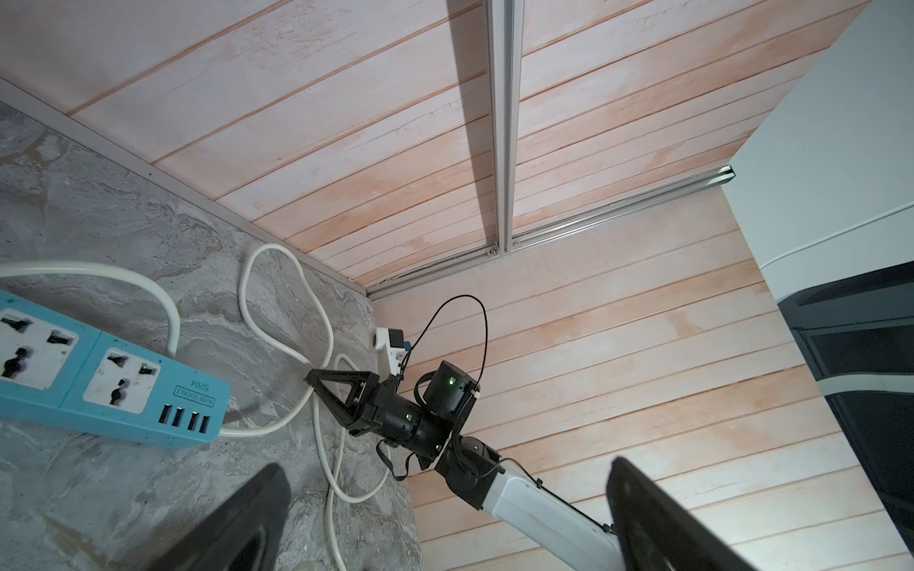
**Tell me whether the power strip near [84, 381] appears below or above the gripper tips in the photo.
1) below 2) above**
2) above

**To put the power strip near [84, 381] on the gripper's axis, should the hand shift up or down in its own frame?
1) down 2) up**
1) down

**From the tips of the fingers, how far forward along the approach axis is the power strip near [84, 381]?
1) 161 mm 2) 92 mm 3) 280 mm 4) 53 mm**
2) 92 mm

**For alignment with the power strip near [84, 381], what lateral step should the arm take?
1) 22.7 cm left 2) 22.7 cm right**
1) 22.7 cm left

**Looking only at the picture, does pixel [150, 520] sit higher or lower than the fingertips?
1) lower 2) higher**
1) lower

